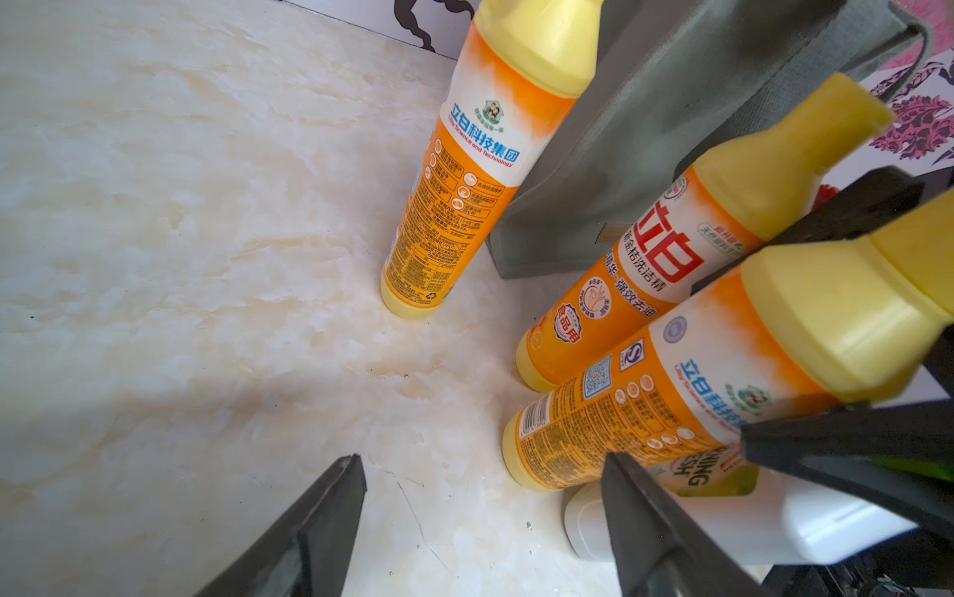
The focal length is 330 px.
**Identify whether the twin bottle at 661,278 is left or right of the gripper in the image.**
Right.

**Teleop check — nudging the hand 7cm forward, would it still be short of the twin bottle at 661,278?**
yes

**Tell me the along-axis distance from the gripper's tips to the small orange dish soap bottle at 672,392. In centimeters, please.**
The small orange dish soap bottle at 672,392 is 3.7cm ahead.

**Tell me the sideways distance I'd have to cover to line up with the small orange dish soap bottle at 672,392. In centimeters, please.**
7.5cm right.

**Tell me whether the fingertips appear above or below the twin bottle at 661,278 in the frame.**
In the frame, the fingertips are below the twin bottle at 661,278.

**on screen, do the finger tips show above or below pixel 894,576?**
In the picture, the finger tips are above pixel 894,576.

